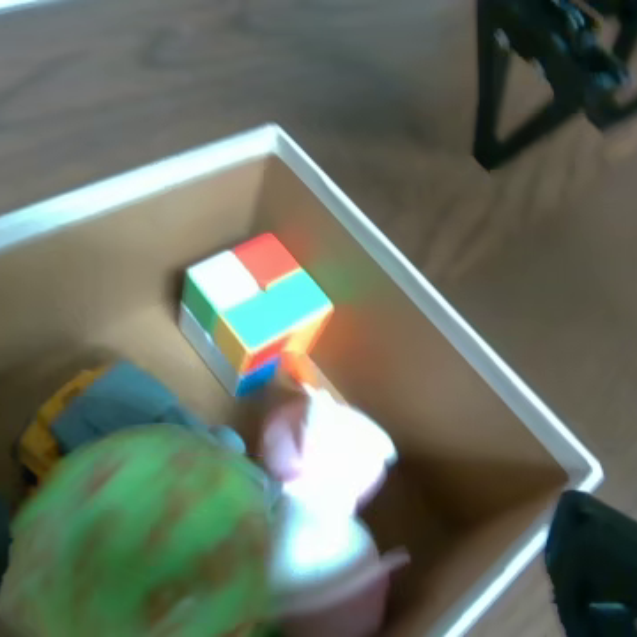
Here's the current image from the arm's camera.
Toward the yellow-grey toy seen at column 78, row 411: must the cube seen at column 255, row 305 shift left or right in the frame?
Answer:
left
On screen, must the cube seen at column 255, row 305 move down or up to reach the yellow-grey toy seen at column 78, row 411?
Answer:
down
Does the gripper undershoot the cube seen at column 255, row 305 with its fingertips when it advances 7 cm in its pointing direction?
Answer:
Yes.
